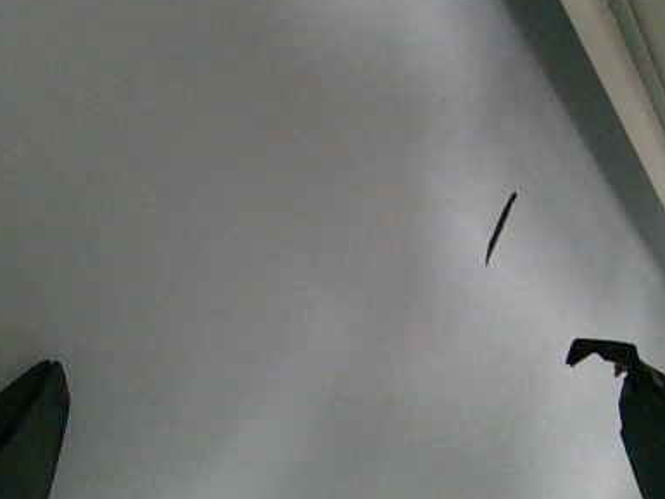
### In terms of depth, which comes first from the camera: point (61,385) or point (589,173)? Format: JSON
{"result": "point (61,385)"}

### In terms of depth, which comes first from the camera: point (244,2) or point (316,325)? Format: JSON
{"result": "point (244,2)"}

### So how far away from us is point (261,120) in this picture in cm? Format: JSON
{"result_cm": 12.2}

### How far does the camera sit from point (90,408) in cm? Format: JSON
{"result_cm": 10.3}

